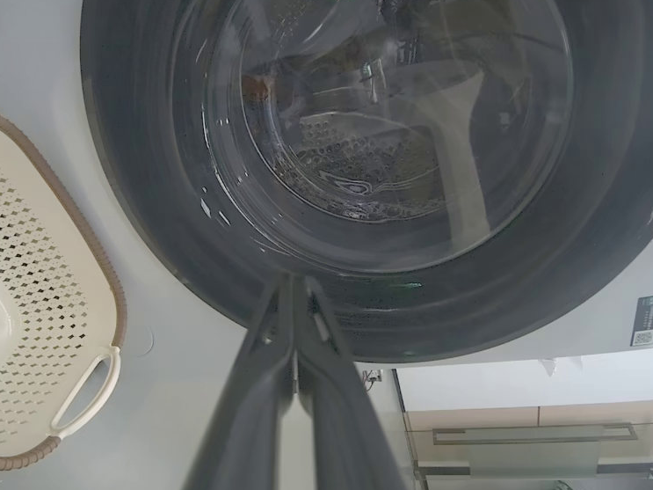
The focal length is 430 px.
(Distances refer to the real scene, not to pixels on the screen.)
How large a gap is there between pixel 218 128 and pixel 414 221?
19.9 cm

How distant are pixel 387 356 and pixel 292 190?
0.175 meters

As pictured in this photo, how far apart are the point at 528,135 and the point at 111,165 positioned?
1.149 feet

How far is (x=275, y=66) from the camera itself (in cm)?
35.2

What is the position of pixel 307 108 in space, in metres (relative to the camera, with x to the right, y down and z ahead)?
(-0.017, -0.118, 0.372)

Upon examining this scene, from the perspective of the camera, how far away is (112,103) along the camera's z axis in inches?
12.64

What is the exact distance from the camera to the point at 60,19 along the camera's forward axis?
1.064ft

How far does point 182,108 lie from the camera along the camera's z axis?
13.83 inches

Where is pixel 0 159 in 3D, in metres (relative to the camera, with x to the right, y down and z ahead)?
(-0.297, -0.078, 0.362)

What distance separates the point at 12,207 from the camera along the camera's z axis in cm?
38.7

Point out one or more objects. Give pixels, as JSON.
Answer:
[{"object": "door", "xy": [134, 122]}]

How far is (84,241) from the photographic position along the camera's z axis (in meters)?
0.411

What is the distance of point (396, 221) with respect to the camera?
41.8cm

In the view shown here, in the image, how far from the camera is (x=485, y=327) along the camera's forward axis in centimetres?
37.9

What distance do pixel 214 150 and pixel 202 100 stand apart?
47 millimetres
